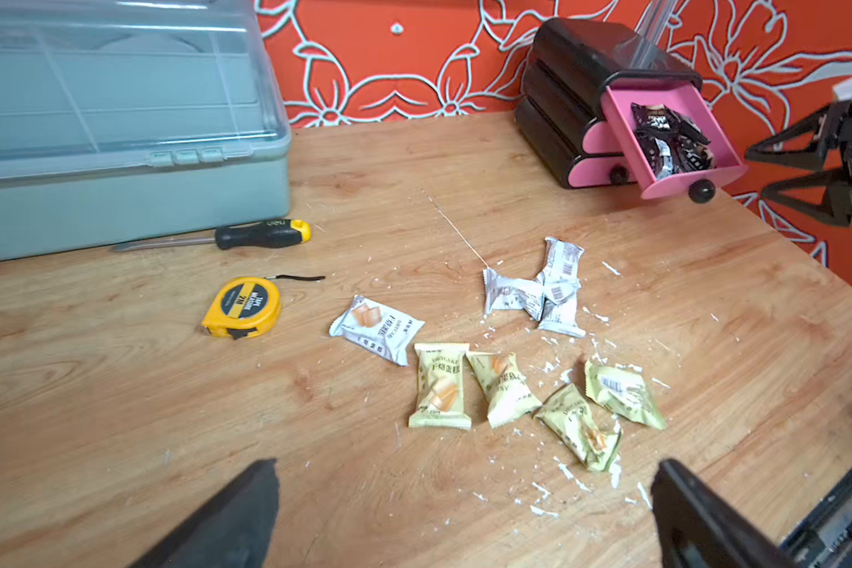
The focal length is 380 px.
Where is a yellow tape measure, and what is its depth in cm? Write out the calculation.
Pixel: (243, 312)
Opposite edges: (217, 294), (272, 326)
Size in the image = sqrt((272 - 217)^2 + (326 - 294)^2) = 64 px
Real size: about 6.1 cm
Distance = focal length * real size / size in the image = 380 * 6.1 / 64 = 36.2 cm
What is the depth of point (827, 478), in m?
0.361
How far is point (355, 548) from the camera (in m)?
0.270
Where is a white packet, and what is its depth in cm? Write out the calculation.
Pixel: (371, 324)
Opposite edges: (342, 314), (409, 342)
Size in the image = sqrt((409 - 342)^2 + (342 - 314)^2) = 73 px
Real size: about 7.2 cm
Distance = focal length * real size / size in the image = 380 * 7.2 / 73 = 37.5 cm
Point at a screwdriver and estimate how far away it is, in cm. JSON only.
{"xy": [270, 233], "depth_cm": 42.5}
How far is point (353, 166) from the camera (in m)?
0.566
